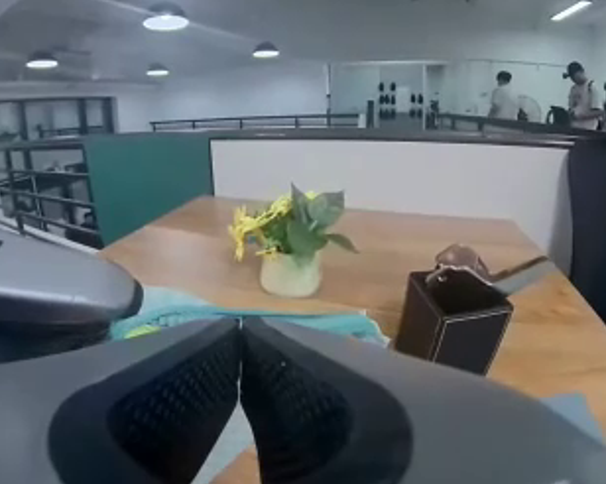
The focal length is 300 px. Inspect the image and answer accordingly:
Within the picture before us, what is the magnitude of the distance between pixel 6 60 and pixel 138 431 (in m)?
5.738

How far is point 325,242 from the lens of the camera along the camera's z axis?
0.478 metres

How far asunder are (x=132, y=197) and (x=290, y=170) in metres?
0.716

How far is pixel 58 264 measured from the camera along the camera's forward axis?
3.43 inches

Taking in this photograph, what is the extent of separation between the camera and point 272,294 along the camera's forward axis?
51.9 cm

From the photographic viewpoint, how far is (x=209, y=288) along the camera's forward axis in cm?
52.8

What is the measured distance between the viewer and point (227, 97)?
16.738 feet

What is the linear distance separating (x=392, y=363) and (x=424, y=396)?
0.61 inches

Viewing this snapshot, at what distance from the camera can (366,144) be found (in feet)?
2.699

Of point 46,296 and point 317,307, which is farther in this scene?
point 317,307

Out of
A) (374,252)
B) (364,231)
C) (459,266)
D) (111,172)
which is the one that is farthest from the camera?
(111,172)

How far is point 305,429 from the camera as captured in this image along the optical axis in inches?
3.39

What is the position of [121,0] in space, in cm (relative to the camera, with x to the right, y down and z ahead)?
(-253.4, -339.0, 280.8)

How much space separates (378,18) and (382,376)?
5.815 metres

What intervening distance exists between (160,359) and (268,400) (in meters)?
0.043

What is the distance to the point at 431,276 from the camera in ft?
1.069

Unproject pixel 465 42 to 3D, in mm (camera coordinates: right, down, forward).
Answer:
(2953, -3192, 4178)

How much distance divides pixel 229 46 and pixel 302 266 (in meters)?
5.622

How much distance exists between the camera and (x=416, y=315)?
0.347 meters

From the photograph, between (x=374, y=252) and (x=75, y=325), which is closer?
(x=75, y=325)

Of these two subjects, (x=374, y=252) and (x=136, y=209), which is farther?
(x=136, y=209)

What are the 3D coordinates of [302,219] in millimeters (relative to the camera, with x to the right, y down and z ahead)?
(-1, -35, 477)

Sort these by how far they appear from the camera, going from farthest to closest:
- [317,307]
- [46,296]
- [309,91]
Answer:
[309,91]
[317,307]
[46,296]
